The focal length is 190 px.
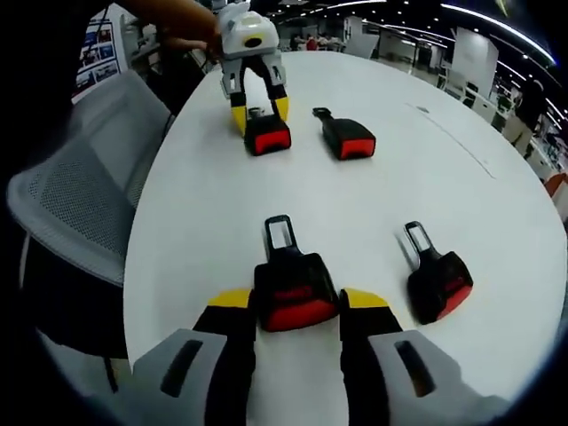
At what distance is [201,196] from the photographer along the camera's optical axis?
204mm

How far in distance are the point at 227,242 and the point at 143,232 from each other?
0.119 m

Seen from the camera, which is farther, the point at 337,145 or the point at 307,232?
the point at 337,145

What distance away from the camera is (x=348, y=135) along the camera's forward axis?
210 mm

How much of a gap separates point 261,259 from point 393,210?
143 millimetres

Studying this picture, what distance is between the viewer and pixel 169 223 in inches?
7.17

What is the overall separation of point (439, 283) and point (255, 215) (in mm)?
179

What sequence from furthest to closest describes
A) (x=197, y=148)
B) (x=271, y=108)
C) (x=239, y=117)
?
1. (x=271, y=108)
2. (x=197, y=148)
3. (x=239, y=117)

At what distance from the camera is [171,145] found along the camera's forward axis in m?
0.297

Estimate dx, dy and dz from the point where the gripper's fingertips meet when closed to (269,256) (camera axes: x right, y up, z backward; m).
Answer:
(-0.021, 0.022, -0.031)

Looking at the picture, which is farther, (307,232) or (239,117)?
(239,117)

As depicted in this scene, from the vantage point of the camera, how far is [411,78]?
2.116 feet

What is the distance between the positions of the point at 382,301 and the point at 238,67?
313mm

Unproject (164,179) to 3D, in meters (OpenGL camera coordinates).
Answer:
(-0.184, 0.044, -0.231)

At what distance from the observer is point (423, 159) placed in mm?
236

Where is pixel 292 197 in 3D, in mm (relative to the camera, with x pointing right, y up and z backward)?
(3, 13, -196)

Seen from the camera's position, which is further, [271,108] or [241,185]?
[271,108]

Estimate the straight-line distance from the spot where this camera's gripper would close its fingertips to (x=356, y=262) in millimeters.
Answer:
60

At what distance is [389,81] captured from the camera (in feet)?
1.764

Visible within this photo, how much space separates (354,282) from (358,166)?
0.147 m

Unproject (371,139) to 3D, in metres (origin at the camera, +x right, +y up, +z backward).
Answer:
(0.102, 0.087, -0.207)

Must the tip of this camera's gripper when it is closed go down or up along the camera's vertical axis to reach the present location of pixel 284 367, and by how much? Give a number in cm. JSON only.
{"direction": "down", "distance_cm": 5.2}

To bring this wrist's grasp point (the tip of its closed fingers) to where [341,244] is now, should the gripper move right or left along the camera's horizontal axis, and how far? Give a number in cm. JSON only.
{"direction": "right", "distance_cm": 4.2}

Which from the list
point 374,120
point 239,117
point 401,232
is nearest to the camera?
point 401,232

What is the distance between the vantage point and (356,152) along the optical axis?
8.49 inches

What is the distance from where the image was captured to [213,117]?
0.354 meters

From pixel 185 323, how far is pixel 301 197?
16.5 centimetres
